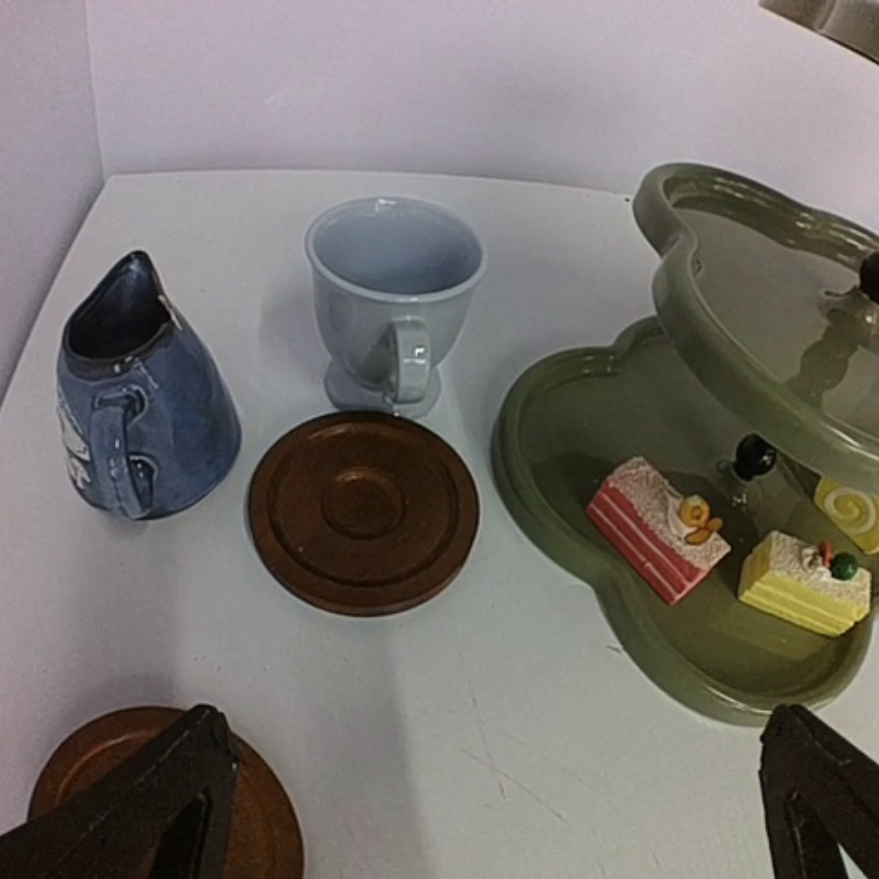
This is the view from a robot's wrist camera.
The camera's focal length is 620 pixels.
Drag the dark-blue cup horizontally toward the nearest side edge of the frame. Which of its sides is at the back, left or right?
right
Suppose a fan blew on the dark-blue cup from the side that faces away from the centre of the picture. Which way would it get pushed, right or left?
right
